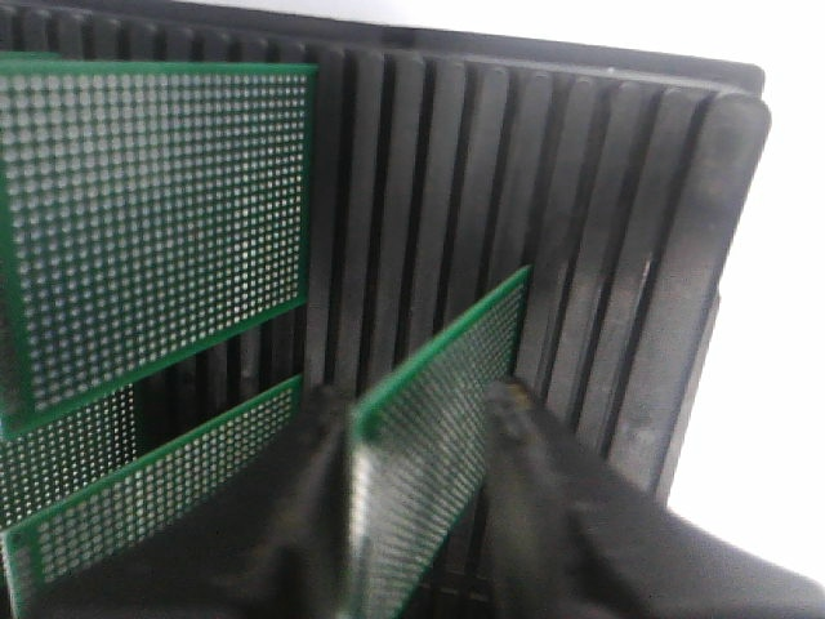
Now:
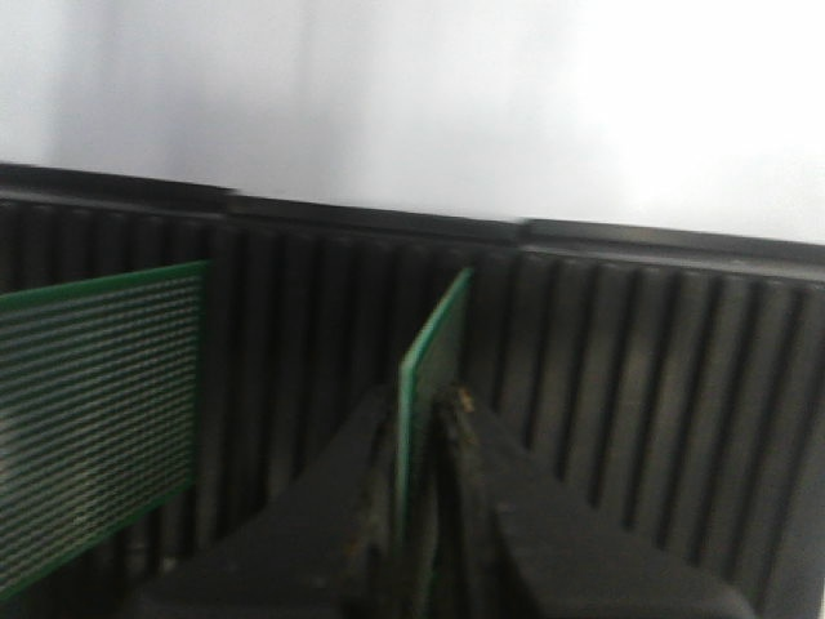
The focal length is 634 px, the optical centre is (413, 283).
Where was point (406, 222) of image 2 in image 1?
[263, 25]
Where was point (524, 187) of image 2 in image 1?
out of view
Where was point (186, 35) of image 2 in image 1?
out of view
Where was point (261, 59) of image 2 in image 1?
out of view
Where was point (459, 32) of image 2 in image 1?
out of view
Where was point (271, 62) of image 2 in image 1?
out of view
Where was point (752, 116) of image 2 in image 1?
out of view
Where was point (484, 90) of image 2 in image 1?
out of view
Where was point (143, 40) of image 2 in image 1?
out of view
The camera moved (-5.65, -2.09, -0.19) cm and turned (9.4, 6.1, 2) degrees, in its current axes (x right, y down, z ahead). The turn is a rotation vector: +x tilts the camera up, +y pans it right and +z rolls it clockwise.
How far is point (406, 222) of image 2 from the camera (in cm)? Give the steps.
Match in image 1: (263, 25)
Lens distortion: small
With the camera's turn undone = (263, 25) rotated by (-9.4, -6.1, -2) degrees = (192, 140)
Shift in x = 192 - 406 = -214 px
Pixels from centre = 192 - 413 = -221 px
Depth = (focal length * move right - pixels from centre * move ahead) / shift = (634 * (-5.65) - (-221) * (-0.19)) / (-214) = (-3582.1 - 41.99) / (-214) = -3624.09 / (-214) = 16.9 cm
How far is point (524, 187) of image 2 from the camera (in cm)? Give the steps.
Match in image 1: out of view, so can't triangulate
Depth ~ 17.7 cm
